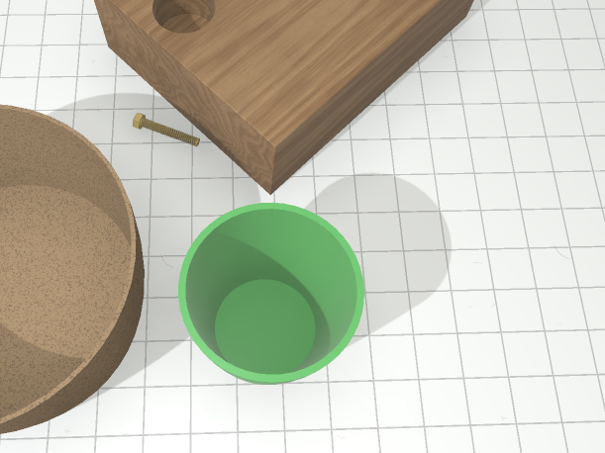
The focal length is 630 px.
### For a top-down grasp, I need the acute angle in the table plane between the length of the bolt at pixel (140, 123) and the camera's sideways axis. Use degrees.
20

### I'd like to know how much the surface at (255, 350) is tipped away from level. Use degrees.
0

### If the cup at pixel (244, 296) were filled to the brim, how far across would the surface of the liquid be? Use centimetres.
6.4

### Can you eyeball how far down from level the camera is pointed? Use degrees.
68

